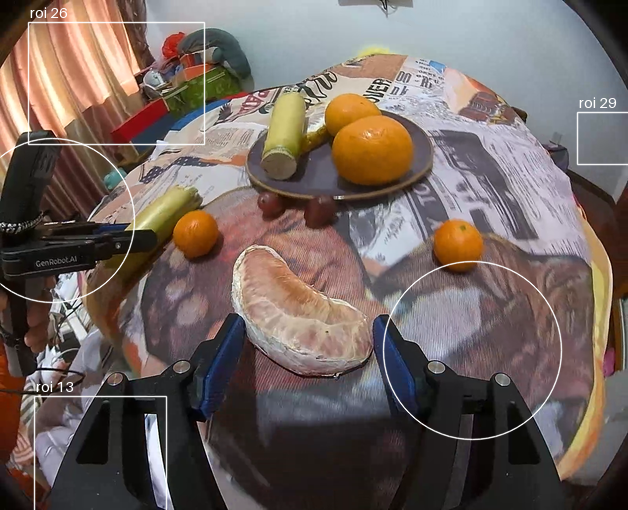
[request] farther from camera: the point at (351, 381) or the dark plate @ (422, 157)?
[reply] The dark plate @ (422, 157).
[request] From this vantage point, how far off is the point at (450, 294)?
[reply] 12.8 centimeters.
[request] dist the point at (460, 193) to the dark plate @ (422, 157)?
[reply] 5.0 centimeters.
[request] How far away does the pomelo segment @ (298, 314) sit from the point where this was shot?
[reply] 11.5 centimeters.
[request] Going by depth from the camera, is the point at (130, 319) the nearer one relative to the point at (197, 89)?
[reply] Yes.
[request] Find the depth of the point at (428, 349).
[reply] 11.1 centimeters.
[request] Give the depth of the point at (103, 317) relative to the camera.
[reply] 17.1 centimeters.
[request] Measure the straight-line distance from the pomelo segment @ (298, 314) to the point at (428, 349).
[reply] 7.1 centimeters.
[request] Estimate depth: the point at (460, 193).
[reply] 17.3 centimeters.
